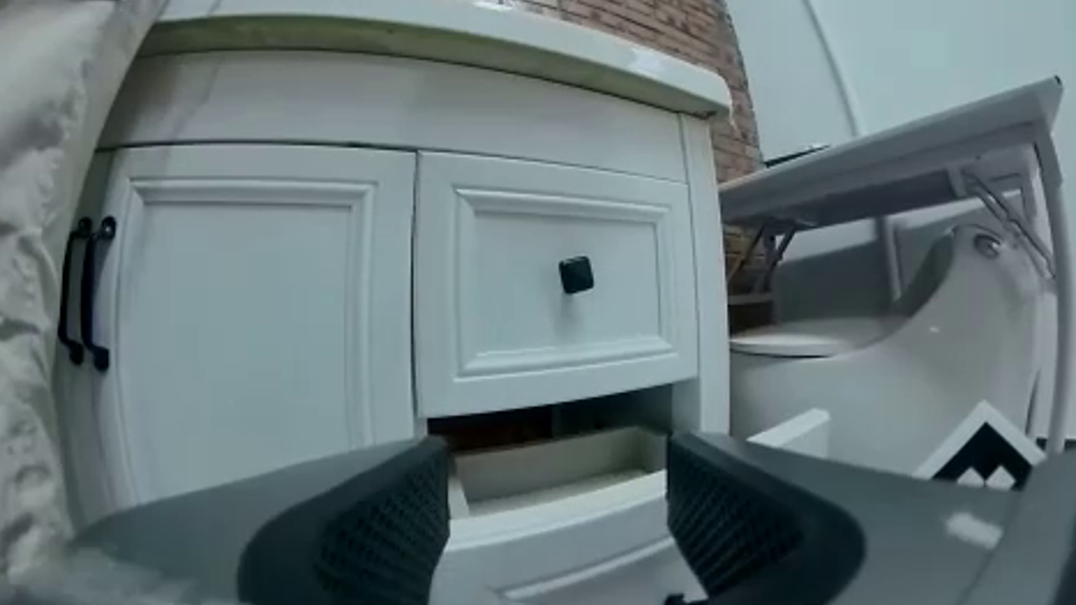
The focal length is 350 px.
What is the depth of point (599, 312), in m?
0.32
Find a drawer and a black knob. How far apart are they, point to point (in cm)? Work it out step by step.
Drawer: at (504, 335), depth ≈ 28.2 cm
Black knob: at (576, 273), depth ≈ 29.3 cm
Offset across the image ≈ 7.8 cm
Depth offset = 29.3 − 28.2 = 1.1 cm
Straight-line distance = √(offset across the image² + depth offset²) = √(7.8² + 1.1²) = 7.9 cm
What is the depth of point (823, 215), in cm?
69.5
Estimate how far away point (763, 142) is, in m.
1.11
